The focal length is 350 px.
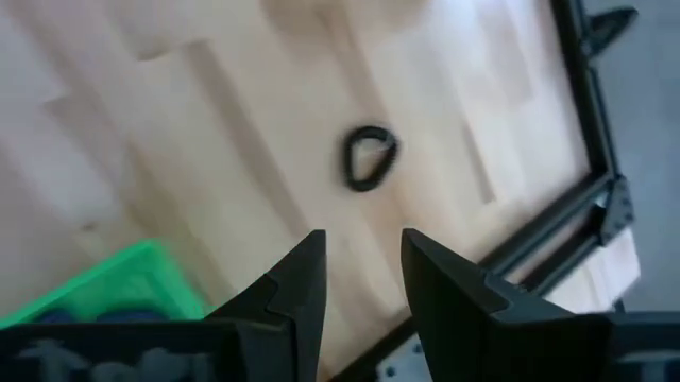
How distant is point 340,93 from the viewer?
0.27 metres

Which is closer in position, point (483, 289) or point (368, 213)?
point (483, 289)

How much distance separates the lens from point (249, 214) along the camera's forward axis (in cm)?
25.0

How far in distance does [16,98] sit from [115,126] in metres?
0.05

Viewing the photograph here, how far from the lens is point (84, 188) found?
0.689ft

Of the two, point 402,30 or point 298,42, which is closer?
point 298,42

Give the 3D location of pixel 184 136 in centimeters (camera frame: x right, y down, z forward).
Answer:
(-10.2, -3.5, 22.8)

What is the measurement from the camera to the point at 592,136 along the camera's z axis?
1.242 feet

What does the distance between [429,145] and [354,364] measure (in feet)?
0.66

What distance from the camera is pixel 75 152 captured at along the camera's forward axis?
0.677ft

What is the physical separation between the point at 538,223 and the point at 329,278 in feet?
0.76

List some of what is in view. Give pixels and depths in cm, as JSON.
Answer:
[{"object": "black spring keychain", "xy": [370, 157], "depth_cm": 28.1}]

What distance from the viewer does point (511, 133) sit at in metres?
0.34

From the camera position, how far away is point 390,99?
0.28 metres

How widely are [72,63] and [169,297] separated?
14.9 centimetres

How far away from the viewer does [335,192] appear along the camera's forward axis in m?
0.27

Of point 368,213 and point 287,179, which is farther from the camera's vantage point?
point 368,213

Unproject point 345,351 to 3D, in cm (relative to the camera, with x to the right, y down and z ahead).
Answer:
(0.6, 13.9, 29.2)
